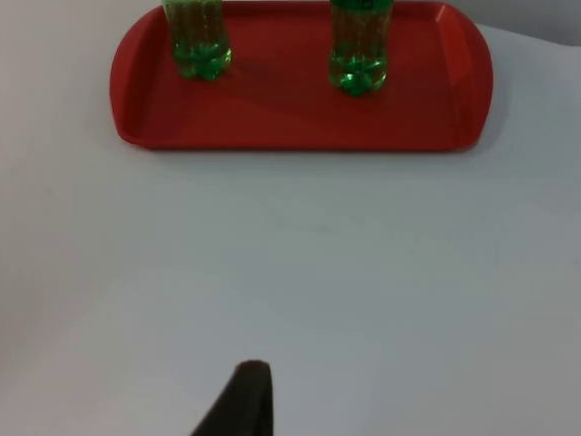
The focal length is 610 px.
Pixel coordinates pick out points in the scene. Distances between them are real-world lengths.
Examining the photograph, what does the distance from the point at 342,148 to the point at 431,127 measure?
0.09 m

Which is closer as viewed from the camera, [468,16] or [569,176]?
[569,176]

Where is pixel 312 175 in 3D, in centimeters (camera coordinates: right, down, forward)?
(2.1, -3.9, 56.9)

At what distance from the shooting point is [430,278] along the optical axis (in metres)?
0.49

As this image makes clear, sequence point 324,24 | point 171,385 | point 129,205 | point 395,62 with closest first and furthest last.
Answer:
point 171,385 → point 129,205 → point 395,62 → point 324,24

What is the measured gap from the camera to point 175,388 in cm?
42.9

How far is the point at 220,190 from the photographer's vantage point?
0.56 meters

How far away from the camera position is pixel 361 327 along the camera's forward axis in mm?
457

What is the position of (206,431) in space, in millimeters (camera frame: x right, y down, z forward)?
(-12, 30, 86)

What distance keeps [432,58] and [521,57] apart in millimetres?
98

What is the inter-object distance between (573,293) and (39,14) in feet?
2.23

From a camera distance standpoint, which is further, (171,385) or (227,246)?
(227,246)

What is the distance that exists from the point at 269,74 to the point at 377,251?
0.27 m

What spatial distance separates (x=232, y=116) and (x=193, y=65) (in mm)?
78

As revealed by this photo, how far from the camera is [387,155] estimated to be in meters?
0.58

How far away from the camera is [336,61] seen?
0.63m

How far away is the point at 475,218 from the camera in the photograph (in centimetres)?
52.8

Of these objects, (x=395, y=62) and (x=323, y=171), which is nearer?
(x=323, y=171)

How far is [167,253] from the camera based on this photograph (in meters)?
0.51

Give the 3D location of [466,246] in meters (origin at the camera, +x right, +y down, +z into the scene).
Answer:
(0.146, 0.023, 0.507)

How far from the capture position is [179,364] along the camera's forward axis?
17.39 inches

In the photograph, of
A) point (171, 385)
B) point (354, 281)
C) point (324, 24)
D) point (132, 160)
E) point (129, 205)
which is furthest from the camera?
point (324, 24)
